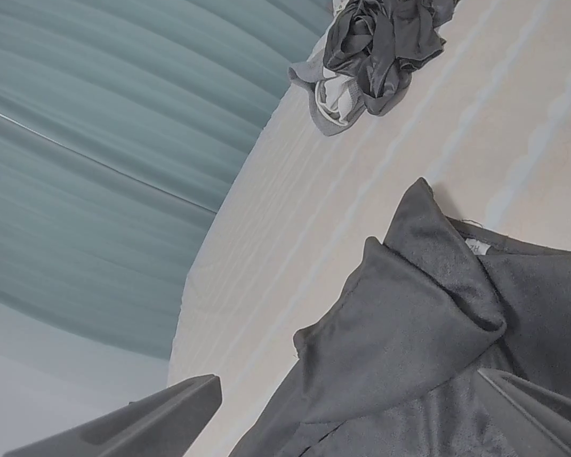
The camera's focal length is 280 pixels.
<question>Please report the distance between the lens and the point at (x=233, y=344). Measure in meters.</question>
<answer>approx. 0.490 metres</answer>
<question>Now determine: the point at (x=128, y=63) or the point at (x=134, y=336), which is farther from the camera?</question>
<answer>the point at (x=134, y=336)</answer>
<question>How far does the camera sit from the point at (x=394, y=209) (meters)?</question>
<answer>approx. 0.244 metres</answer>
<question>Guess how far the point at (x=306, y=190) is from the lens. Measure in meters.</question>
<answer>approx. 0.456 metres</answer>
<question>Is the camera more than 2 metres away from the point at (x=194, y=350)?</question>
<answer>nope</answer>
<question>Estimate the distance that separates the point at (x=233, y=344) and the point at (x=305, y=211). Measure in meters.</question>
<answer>approx. 0.279 metres</answer>
